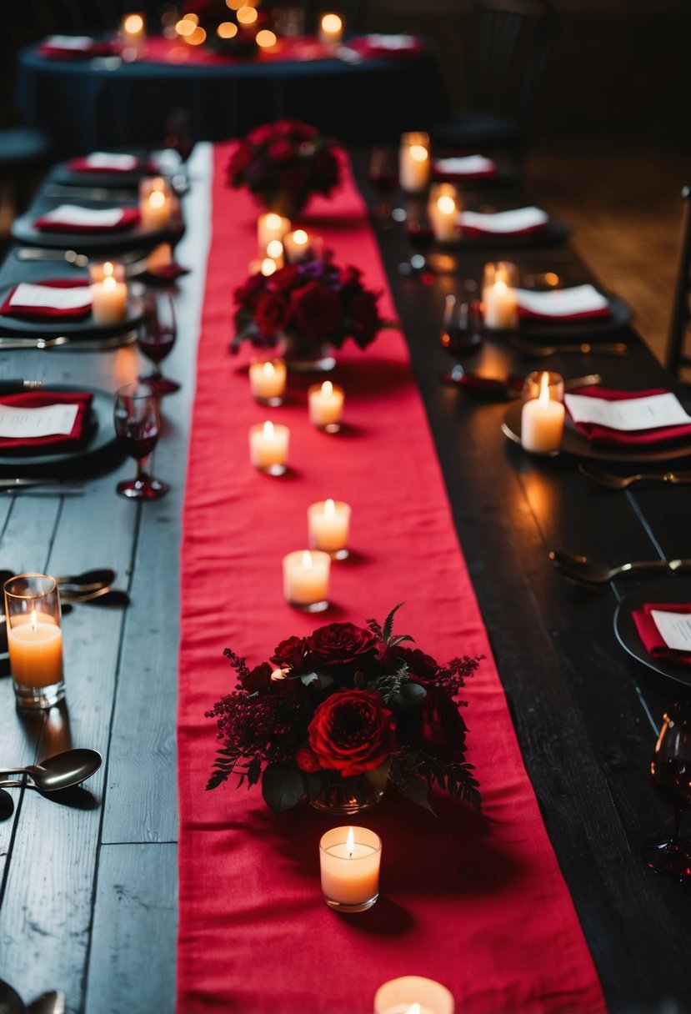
Q1. Compare the red cloth napkin near (71, 227) with the dark red floral arrangement near (344, 717) and say which is bigger. Use a full sentence.
A1. When sizing up the red cloth napkin near (71, 227) and the dark red floral arrangement near (344, 717), the larger one is the dark red floral arrangement.

Q2. What length does the metal cutlery near (569, 348) have? I need it in m. Round it. Use a full sentence.
A2. The overall length of the metal cutlery near (569, 348) works out to 0.2 meters.

Q3. Tell me how far into the scene the red cloth napkin near (71, 227) sits, measured from the camera. I need it in m. Round it. Use a full sentence.
A3. The red cloth napkin near (71, 227) has a depth from the camera of 3.2 meters.

